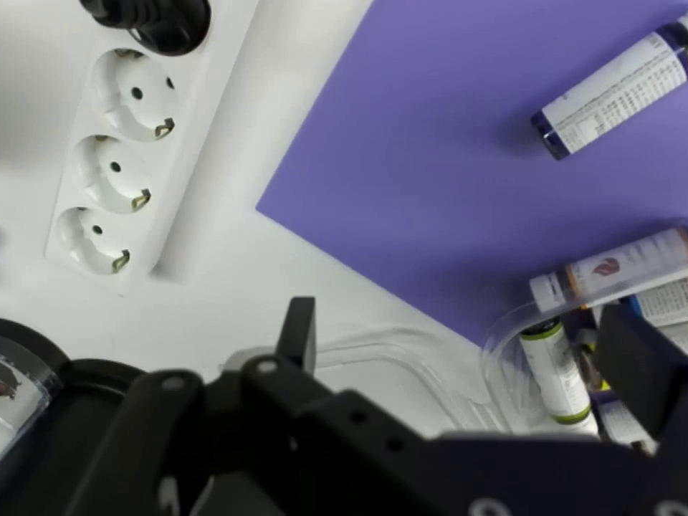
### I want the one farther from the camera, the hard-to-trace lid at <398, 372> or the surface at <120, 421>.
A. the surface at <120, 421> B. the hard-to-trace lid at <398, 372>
B

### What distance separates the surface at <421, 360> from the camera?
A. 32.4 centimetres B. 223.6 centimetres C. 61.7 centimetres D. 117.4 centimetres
A

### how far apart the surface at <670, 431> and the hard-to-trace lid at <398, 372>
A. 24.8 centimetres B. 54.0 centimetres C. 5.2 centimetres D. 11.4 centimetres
A

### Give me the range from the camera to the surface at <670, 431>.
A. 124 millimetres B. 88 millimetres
B

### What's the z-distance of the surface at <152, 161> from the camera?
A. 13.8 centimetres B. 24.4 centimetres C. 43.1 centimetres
B

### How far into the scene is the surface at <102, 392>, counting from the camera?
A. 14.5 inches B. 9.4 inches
A

